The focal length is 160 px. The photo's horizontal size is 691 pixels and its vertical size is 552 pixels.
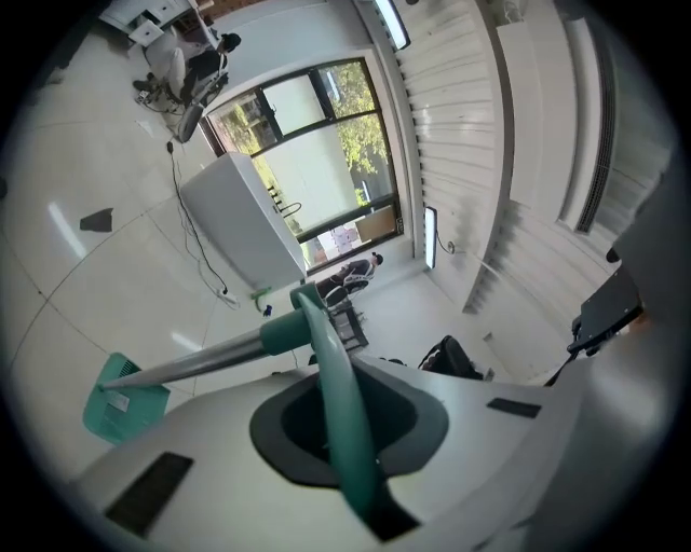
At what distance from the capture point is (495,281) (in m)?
3.265

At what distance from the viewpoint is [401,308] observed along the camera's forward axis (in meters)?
5.510

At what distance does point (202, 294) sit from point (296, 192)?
12.379 ft

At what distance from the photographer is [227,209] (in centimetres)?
183.1

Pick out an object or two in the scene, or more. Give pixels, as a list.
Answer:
- teal loop handle (337, 415)
- metal pole (194, 364)
- green pan (123, 397)

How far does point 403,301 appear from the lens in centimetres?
566.3

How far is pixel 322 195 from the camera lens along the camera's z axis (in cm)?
451.9

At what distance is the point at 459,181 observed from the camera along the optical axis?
3.046 meters

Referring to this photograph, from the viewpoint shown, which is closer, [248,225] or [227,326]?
[227,326]

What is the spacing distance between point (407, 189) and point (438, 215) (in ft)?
4.161

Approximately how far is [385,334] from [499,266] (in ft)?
12.303

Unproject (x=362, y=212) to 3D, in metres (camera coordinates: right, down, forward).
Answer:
(0.352, -2.011, 5.192)

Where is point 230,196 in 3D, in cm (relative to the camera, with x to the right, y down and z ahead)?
(-160.7, -102.6, 176.2)

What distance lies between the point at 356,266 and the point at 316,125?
12.865ft

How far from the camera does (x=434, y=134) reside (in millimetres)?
2863

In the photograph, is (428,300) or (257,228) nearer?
(257,228)

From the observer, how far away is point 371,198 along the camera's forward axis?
16.515 feet
